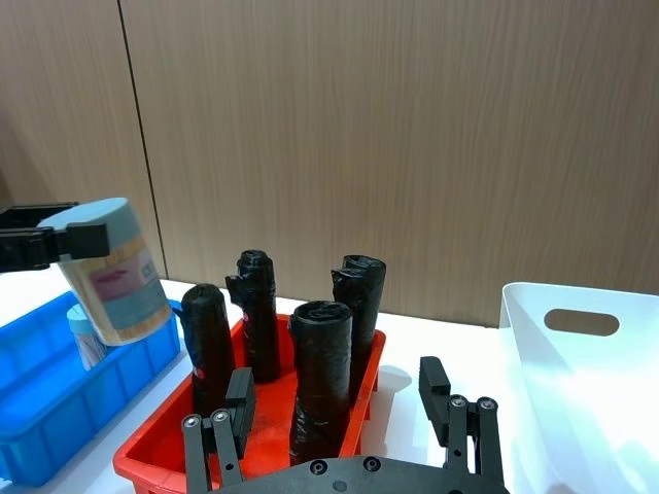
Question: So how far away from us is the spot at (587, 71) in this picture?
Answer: about 46.0 cm

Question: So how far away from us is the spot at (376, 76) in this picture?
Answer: about 53.3 cm

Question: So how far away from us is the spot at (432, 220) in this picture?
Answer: about 57.7 cm

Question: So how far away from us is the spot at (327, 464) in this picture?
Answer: about 11.3 cm

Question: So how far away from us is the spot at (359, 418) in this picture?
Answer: about 34.6 cm

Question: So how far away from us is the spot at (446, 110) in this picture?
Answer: about 52.1 cm

